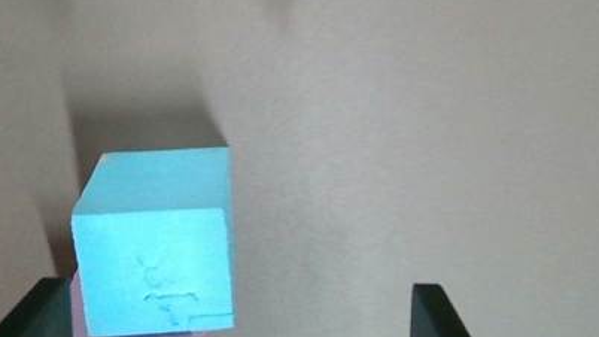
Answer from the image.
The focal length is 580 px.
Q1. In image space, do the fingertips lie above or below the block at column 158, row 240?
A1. below

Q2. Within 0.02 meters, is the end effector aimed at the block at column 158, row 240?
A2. nope

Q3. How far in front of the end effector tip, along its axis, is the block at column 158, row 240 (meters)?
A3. 0.044

